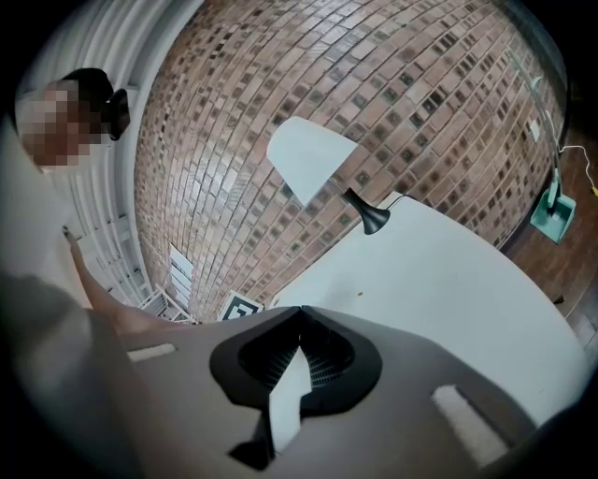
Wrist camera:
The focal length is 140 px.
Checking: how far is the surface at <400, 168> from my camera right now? Around 397 mm
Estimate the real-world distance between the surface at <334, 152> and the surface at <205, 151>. Around 638 mm
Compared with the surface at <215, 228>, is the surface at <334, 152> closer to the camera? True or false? True
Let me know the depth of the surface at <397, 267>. Around 224 mm
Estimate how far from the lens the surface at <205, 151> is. Around 535 mm
